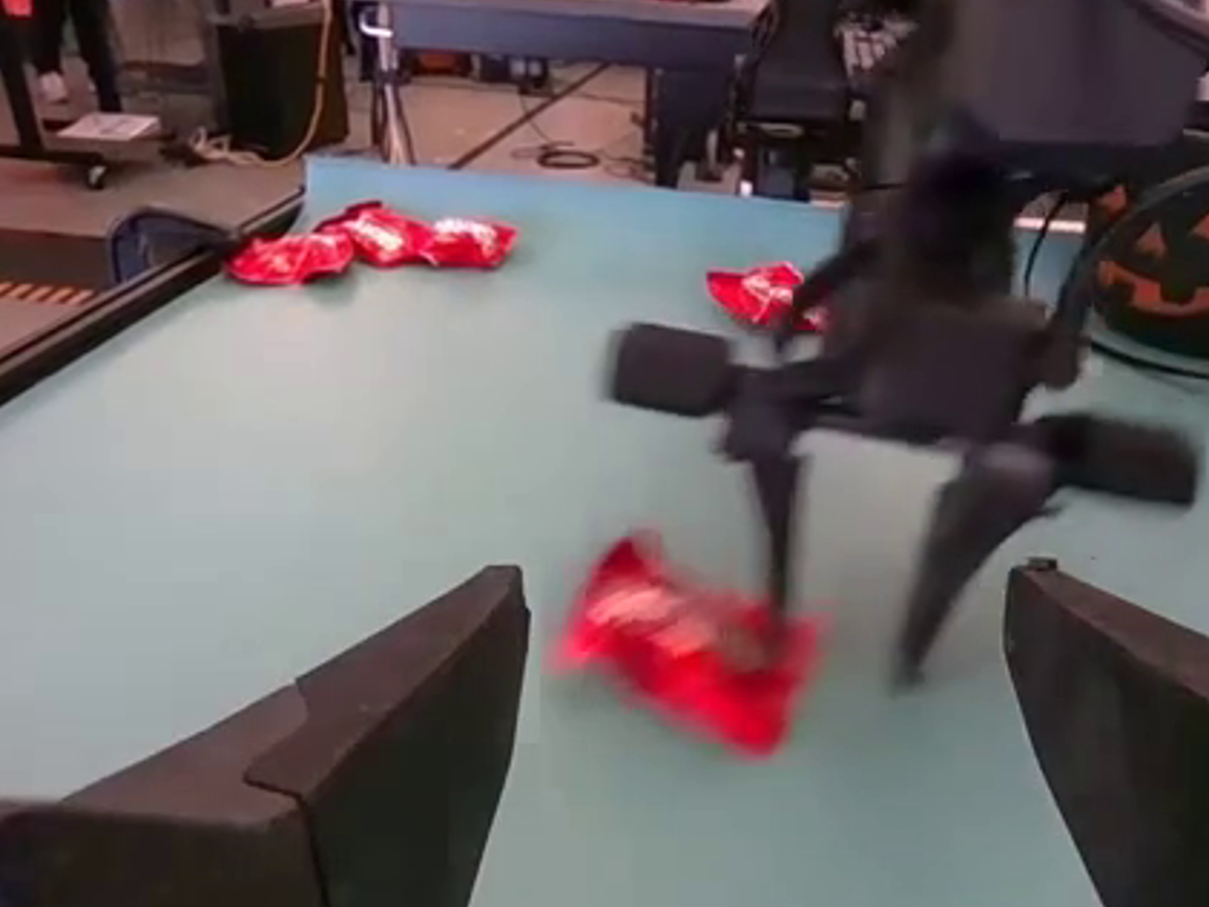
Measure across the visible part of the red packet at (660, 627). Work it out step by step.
Actual size ≈ 8.2 cm
Endpoints: (581, 588), (795, 693)
Size in pixels = sqrt((795 - 581)^2 + (693 - 588)^2) = 238 px
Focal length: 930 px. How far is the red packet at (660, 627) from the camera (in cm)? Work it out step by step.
Distance = focal length * actual size / size in pixels = 930 * 8.2 / 238 = 32.0 cm
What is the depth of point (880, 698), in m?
0.304
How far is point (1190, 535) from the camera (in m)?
0.404
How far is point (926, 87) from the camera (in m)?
0.246
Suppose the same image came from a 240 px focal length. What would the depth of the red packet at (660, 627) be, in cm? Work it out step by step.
Distance = focal length * actual size / size in pixels = 240 * 8.2 / 238 = 8.3 cm
